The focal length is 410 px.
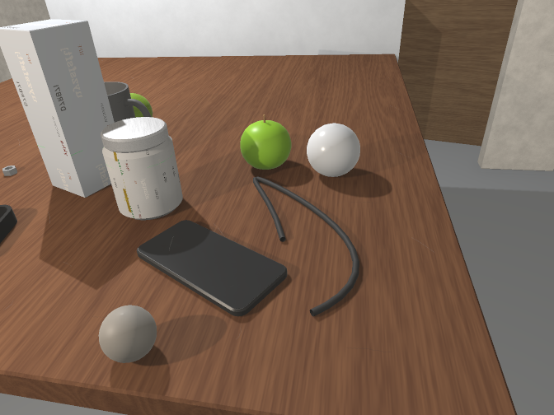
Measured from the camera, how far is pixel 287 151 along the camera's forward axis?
0.525 m

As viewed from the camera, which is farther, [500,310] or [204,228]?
[500,310]

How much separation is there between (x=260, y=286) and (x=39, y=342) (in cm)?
17.8

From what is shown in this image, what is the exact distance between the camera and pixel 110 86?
61.8cm

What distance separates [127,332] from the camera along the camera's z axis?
27.2 centimetres

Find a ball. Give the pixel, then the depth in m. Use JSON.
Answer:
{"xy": [333, 150], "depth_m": 0.480}

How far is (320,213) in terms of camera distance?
441mm

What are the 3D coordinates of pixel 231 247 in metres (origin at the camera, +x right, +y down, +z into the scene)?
(-0.044, 0.039, 0.391)

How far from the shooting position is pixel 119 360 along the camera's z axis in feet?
0.905

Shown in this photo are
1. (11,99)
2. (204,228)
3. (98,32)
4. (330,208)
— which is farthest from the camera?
(98,32)

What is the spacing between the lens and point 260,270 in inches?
14.22

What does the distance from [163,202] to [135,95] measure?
0.305 metres

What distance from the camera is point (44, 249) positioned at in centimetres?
41.3

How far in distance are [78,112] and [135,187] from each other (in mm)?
127

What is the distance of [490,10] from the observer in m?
2.198

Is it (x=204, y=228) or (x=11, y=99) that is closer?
(x=204, y=228)

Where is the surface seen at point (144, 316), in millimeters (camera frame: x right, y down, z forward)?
(-94, 78, 285)

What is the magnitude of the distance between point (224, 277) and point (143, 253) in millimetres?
92
